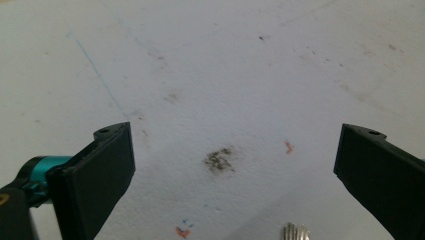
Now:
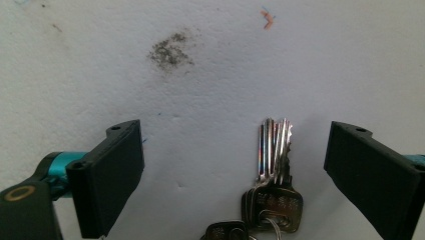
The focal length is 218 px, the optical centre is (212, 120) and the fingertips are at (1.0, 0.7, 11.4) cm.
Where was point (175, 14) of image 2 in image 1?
[225, 135]
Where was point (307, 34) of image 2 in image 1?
[317, 161]
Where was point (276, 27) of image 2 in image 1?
[295, 153]
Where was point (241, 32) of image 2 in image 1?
[269, 153]
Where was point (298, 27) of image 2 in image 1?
[311, 155]
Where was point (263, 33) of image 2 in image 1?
[285, 156]
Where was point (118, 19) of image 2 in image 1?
[186, 133]
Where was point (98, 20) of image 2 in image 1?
[173, 132]
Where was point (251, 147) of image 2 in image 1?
out of view
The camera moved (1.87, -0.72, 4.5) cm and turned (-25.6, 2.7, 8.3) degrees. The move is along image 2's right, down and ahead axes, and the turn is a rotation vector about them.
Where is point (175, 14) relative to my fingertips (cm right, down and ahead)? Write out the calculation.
Same point in image 1: (225, 135)
Lens distortion: small
Corrected for the turn = (225, 135) rotated by (25.6, -2.7, -8.3) degrees = (210, 32)
Parallax in x = 210 - 175 = 35 px
Pixels from centre = 210 - 212 = -2 px
Depth = (focal length × move right - pixels from centre × move ahead) / parallax = (218 × 1.87 - (-2) × 4.5) / 35 = (407.66 - (-9)) / 35 = 416.66 / 35 = 11.9 cm
Right of the camera = (x - centre x) × depth / focal length = (175 - 212) × 11.9 / 218 = -2.0 cm
Down from the camera = (y - centre y) × depth / focal length = (14 - 120) × 11.9 / 218 = -5.8 cm
From the fingertips = (right, down, depth) - fingertips = (-2.0, -5.8, 11.9) - (1.0, 0.7, 11.4) = (-3.0, -6.5, 0.5) cm
Would closing now pinch that exact spot? no
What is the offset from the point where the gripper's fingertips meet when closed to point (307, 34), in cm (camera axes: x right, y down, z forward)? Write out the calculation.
Same point in image 1: (317, 161)
Lens distortion: small, but the parallax is too slight for a reliable depth
Depth by eye ≈ 11.9 cm
Right of the camera = (x - centre x) × depth / focal length = (307 - 212) × 11.9 / 218 = 5.2 cm
Down from the camera = (y - centre y) × depth / focal length = (34 - 120) × 11.9 / 218 = -4.7 cm
From the fingertips = (right, down, depth) - fingertips = (5.2, -4.7, 11.9) - (1.0, 0.7, 11.4) = (4.2, -5.4, 0.5) cm
Would closing now pinch that exact spot? no
